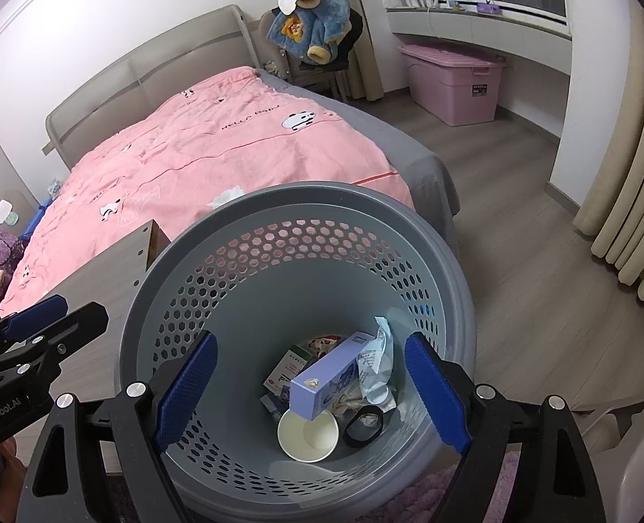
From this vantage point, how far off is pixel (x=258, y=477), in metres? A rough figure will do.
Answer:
Roughly 0.16 metres.
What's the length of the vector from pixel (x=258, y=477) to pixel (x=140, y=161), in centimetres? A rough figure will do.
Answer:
Close to 107 centimetres.
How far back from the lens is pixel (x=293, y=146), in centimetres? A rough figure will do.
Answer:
I'd say 53 centimetres.
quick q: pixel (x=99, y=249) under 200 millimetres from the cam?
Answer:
No.
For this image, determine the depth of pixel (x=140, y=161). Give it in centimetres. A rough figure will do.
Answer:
Estimated at 83 centimetres.
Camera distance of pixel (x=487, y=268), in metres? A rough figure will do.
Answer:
0.84 metres.
